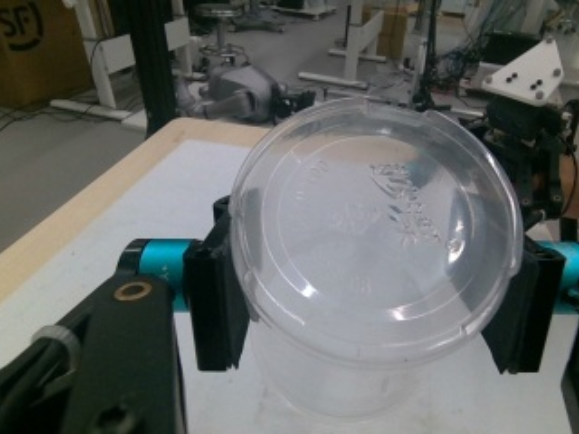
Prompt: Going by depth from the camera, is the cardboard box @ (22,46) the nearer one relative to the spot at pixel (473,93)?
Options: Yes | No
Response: Yes

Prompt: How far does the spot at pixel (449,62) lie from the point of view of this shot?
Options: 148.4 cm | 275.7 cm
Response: 275.7 cm

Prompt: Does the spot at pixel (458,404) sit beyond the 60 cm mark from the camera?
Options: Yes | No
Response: No

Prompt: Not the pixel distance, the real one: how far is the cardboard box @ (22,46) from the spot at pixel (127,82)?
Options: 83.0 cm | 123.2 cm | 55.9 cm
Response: 55.9 cm

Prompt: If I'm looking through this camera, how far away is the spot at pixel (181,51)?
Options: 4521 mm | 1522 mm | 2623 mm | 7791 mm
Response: 2623 mm

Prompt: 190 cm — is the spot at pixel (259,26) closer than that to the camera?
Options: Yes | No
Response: No

